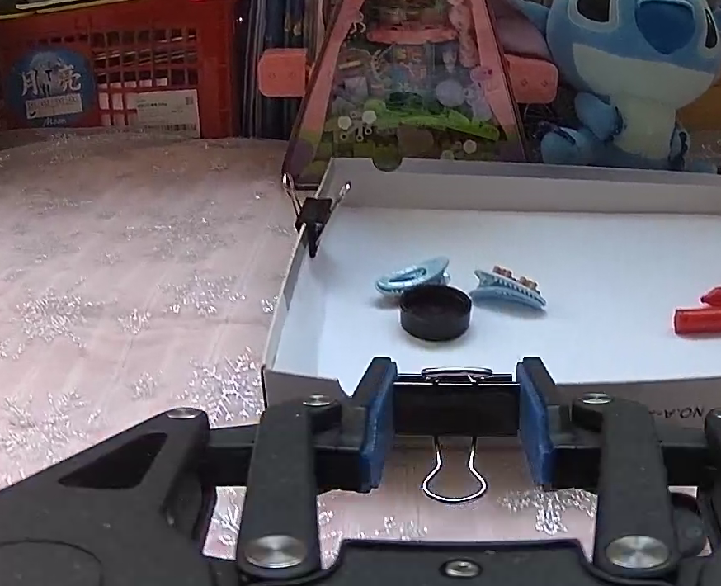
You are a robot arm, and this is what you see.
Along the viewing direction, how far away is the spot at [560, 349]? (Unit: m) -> 0.277 m
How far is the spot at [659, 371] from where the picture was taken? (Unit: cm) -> 25.8 cm
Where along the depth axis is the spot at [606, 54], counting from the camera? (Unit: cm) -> 39.6 cm
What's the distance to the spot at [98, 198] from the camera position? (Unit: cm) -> 42.1 cm
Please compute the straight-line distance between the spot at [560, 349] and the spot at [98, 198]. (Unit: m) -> 0.334 m
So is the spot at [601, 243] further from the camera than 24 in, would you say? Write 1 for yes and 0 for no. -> 0
